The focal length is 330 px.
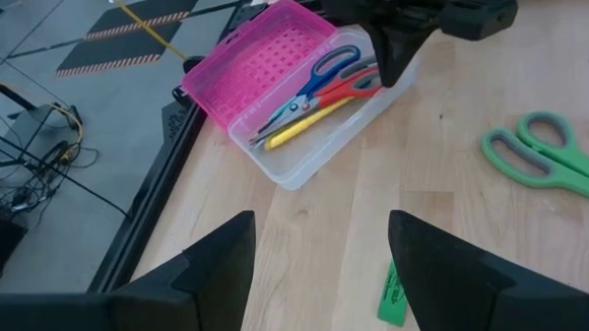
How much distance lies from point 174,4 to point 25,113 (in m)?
1.562

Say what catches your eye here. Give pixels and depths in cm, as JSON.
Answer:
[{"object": "yellow pen", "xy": [307, 125], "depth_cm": 40.9}]

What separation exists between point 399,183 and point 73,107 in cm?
297.8

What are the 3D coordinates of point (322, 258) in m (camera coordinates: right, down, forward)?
(0.027, 0.090, 0.318)

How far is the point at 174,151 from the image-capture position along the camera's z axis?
467 mm

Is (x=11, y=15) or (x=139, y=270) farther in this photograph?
(x=11, y=15)

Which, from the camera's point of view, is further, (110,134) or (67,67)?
(67,67)

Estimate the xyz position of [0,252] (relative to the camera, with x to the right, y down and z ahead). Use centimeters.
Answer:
(-169.2, 50.0, 186.3)

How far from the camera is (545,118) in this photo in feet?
1.011

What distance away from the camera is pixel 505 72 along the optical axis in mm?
357

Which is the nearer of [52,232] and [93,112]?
[52,232]

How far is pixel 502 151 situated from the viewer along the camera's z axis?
31.1 cm

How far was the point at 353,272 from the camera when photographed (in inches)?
11.81

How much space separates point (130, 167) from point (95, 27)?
7.895ft

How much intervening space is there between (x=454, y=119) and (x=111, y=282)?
426mm

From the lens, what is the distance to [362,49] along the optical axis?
420 millimetres

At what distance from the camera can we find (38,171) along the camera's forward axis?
226.8 cm

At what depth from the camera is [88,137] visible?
2315mm
